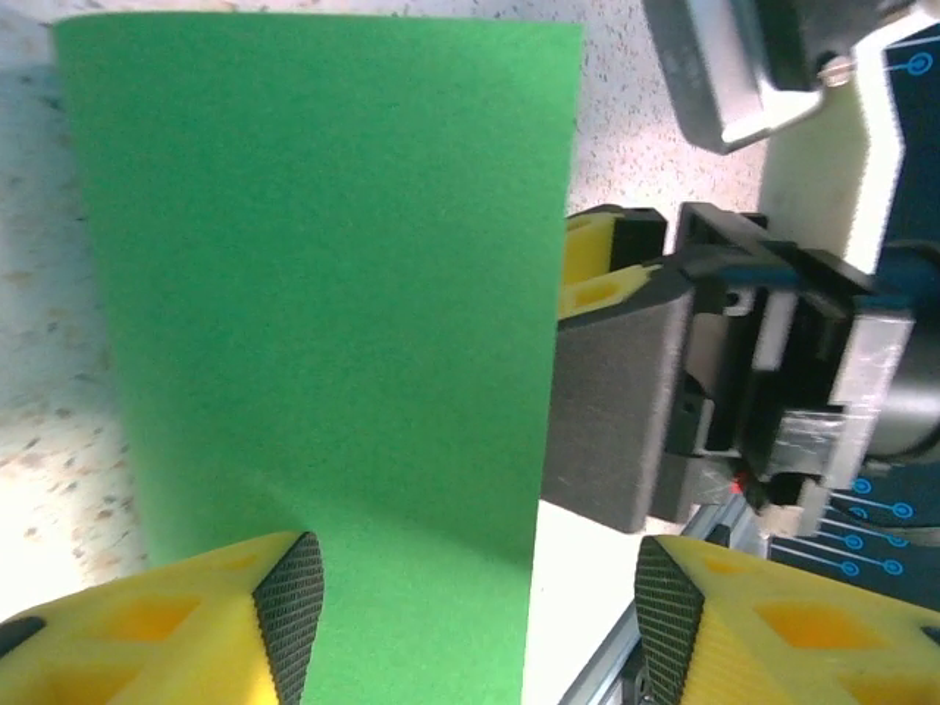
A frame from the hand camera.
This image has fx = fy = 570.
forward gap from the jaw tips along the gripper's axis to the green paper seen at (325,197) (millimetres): 15
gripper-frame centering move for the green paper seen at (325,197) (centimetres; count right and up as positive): [-2.2, 5.5]
